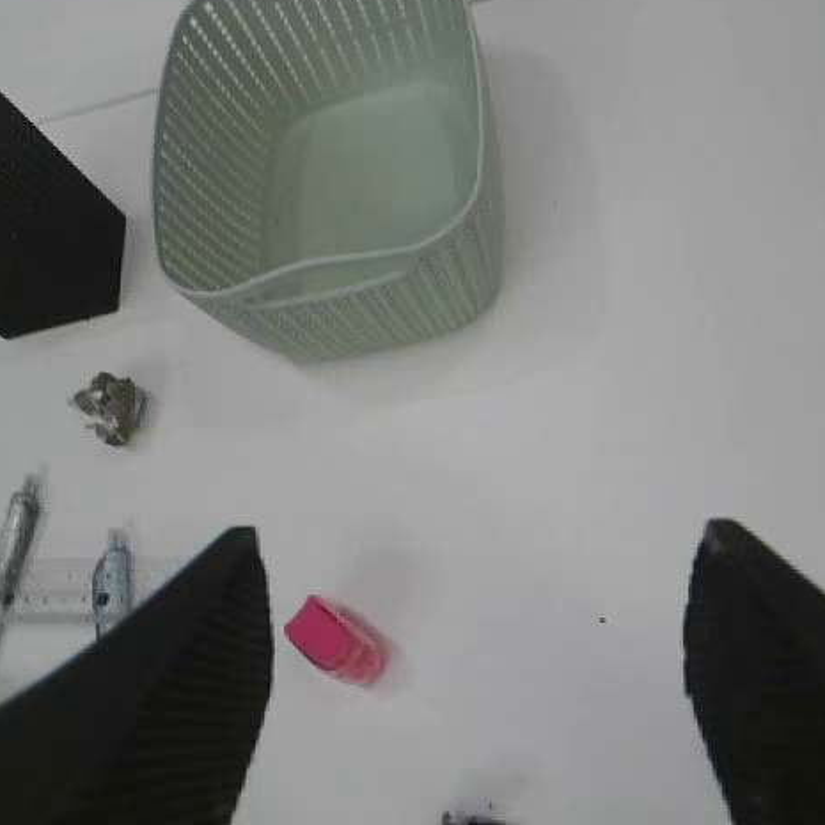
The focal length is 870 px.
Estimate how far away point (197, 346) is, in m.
0.467
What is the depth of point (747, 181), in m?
0.431
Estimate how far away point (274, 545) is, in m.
0.403
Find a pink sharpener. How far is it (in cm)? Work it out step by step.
Pixel: (337, 637)
Opposite edges: (300, 610), (378, 676)
Size in pixels = sqrt((378 - 300)^2 + (676 - 610)^2) = 102 px
True size: about 4.3 cm
Distance from the camera = focal length * true size / size in pixels = 870 * 4.3 / 102 = 36.7 cm
